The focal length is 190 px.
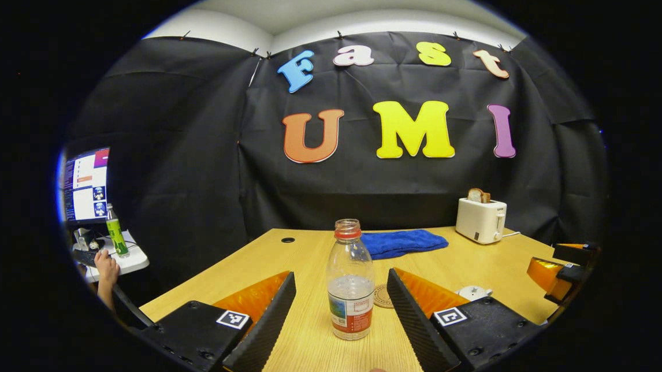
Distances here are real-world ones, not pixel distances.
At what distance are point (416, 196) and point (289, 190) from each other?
545mm

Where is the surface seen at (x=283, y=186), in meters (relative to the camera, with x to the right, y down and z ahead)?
(-0.214, 0.003, 0.802)

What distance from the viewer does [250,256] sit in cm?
48.8

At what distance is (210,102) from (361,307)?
1017 mm

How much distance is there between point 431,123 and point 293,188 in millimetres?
686

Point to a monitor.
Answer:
(85, 185)

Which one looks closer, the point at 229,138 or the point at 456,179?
the point at 456,179

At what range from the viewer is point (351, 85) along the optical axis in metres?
0.765

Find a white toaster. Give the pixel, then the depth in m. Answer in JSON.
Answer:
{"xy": [481, 219], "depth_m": 0.454}

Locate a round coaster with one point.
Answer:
[383, 296]

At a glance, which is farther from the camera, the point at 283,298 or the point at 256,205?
the point at 256,205

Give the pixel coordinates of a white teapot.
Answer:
(475, 291)

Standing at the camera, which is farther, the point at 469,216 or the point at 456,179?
the point at 456,179

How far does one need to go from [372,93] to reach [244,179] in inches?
30.00

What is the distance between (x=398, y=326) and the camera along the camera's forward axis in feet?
0.646

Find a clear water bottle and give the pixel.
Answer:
(350, 281)

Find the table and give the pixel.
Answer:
(315, 356)

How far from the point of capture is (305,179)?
78.2 centimetres

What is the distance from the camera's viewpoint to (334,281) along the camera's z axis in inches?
6.93

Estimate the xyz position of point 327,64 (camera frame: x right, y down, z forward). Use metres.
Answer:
(-0.036, -0.759, 0.795)

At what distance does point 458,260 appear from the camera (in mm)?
384

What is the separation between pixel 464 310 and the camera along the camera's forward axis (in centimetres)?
5.3

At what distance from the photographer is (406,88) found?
68.7 cm
